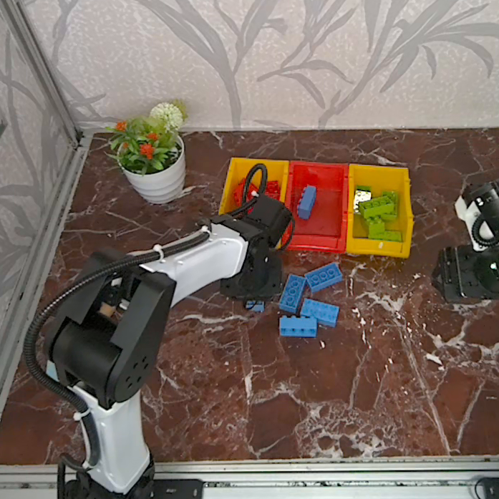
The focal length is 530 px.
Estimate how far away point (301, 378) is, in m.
0.874
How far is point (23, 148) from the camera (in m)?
1.081
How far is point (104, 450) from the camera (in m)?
0.582
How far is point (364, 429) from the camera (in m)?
0.821
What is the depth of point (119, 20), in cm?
104.5
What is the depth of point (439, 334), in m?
0.924
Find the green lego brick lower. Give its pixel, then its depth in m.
(379, 210), 1.043 m
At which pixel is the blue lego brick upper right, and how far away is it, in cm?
(326, 277), 96.7 cm
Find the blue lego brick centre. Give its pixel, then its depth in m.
(325, 313), 0.933 m
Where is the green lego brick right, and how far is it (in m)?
(377, 231), 1.028 m
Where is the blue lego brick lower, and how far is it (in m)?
(291, 326), 0.904 m
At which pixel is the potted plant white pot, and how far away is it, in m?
(149, 151), 0.986 m
